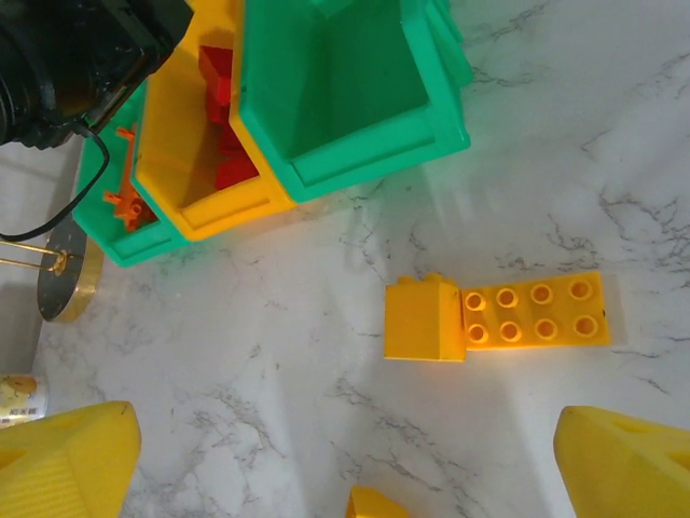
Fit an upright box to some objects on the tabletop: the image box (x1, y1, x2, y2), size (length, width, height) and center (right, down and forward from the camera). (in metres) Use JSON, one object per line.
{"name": "yellow toy block", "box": [385, 274, 466, 362], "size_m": [0.041, 0.033, 0.032], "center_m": [0.045, 0.033, 0.223]}

